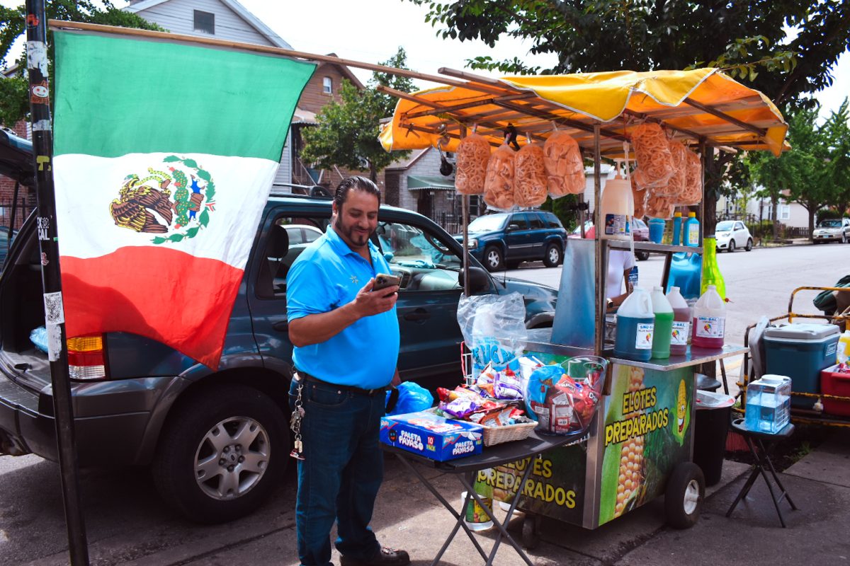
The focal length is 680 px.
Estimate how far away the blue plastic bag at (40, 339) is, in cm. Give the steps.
Edges: (41, 325), (44, 353)
Real span ≈ 17.6 cm
Span in pixels = √((44 − 41)² + (353 − 325)²) = 28 px
Distance = focal length × real span / span in pixels = 680 × 17.6 / 28 = 427.4 cm
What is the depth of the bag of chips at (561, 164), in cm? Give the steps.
Edges: (556, 129), (564, 196)
Real span ≈ 37.6 cm
Span in pixels = √((564 − 556)² + (196 − 129)²) = 67 px
Distance = focal length × real span / span in pixels = 680 × 37.6 / 67 = 381.6 cm
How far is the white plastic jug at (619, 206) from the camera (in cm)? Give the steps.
Edges: (617, 174), (617, 238)
Real span ≈ 35.6 cm
Span in pixels = 238 − 174 = 64 px
Distance = focal length × real span / span in pixels = 680 × 35.6 / 64 = 378.2 cm
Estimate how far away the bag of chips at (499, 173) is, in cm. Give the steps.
Edges: (503, 143), (501, 210)
Real span ≈ 39.3 cm
Span in pixels = √((503 − 501)² + (210 − 143)²) = 67 px
Distance = focal length × real span / span in pixels = 680 × 39.3 / 67 = 398.9 cm
